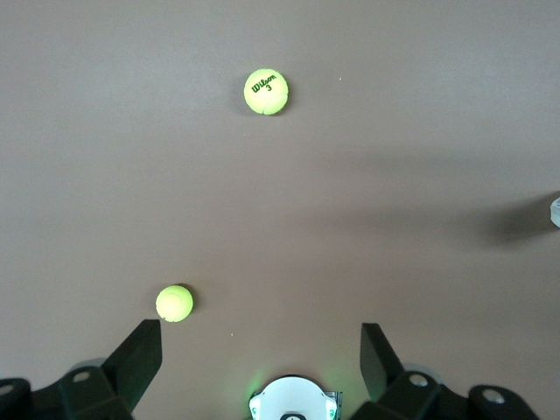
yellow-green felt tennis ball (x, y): (265,92)
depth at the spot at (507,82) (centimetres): 55.1
